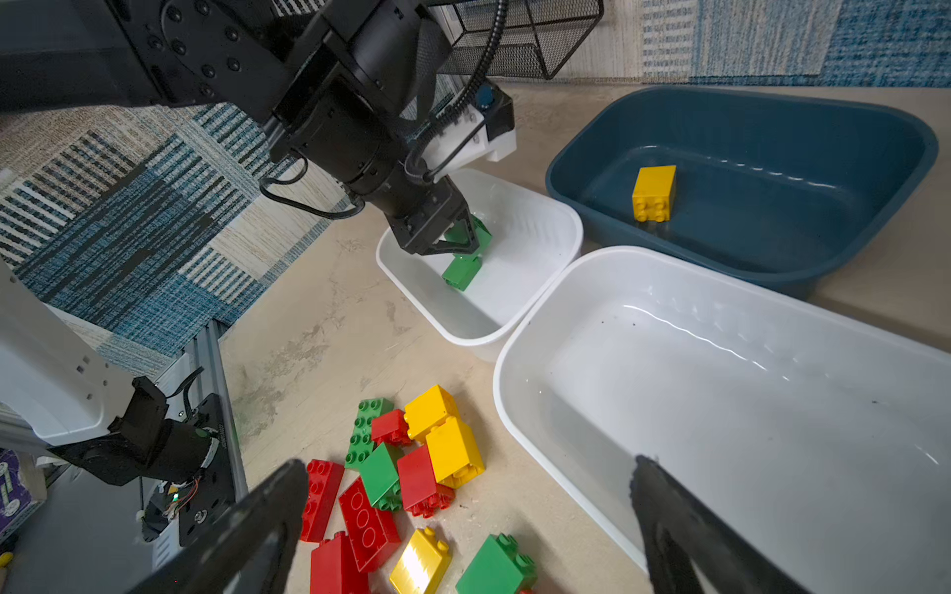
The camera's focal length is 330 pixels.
### If a vertical crop line were drawn between the yellow lego at pixel x=655, y=186 and the green lego at pixel x=378, y=469, which side, right or left, should you keep to retain the yellow lego at pixel x=655, y=186?
a: left b: right
b: right

### Turn the image upside down: which of the yellow lego at pixel x=655, y=186 or the small green brick at pixel x=374, y=407 would now appear higher?
a: the small green brick b: the yellow lego
a: the small green brick

### Turn this picture through a half turn: is the yellow lego at pixel x=655, y=186 then on the right or left of it?
a: right b: left
b: left

